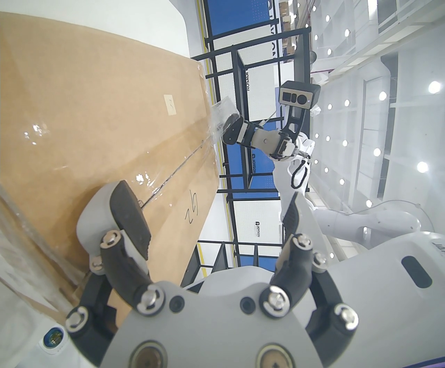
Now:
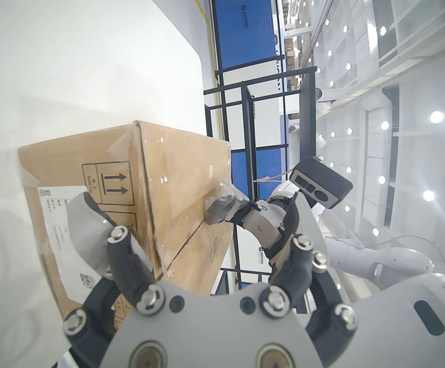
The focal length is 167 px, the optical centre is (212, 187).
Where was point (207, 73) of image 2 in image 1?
[196, 40]
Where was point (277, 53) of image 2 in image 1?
[271, 18]
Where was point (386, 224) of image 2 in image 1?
[379, 196]
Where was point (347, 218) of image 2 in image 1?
[342, 191]
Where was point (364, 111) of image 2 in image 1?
[362, 81]
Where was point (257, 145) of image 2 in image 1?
[252, 119]
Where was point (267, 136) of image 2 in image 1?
[262, 110]
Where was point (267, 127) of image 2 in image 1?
[262, 99]
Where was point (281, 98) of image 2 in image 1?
[275, 66]
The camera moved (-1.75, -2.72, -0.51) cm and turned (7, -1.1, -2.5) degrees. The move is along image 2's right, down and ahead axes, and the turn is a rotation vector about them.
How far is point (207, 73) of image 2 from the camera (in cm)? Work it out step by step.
Same point in image 1: (196, 40)
Lens distortion: too large to triangulate
Estimated depth ~ 260.9 cm
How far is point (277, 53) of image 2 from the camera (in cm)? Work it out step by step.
Same point in image 1: (271, 18)
Lens distortion: too large to triangulate
Estimated depth ~ 261.9 cm
